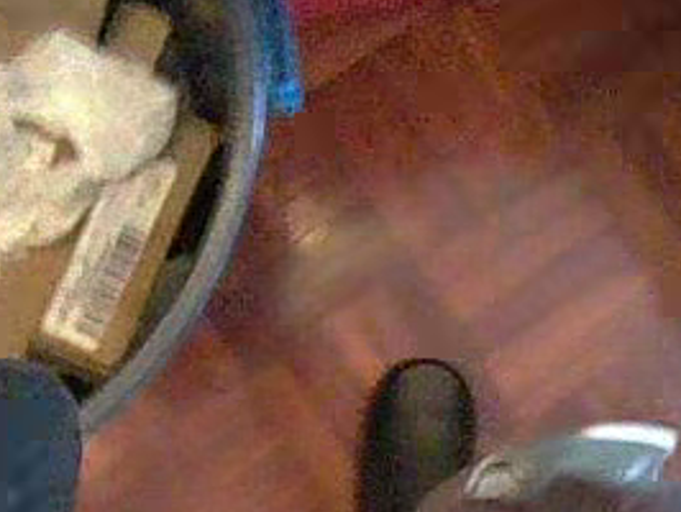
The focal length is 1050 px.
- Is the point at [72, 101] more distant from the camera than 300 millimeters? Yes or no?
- yes
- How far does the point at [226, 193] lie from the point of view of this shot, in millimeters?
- approx. 393 millimeters
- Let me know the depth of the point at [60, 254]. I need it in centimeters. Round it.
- approx. 51 centimeters
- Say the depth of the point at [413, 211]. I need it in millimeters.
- approx. 660 millimeters
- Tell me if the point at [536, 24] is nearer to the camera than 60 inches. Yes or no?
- yes
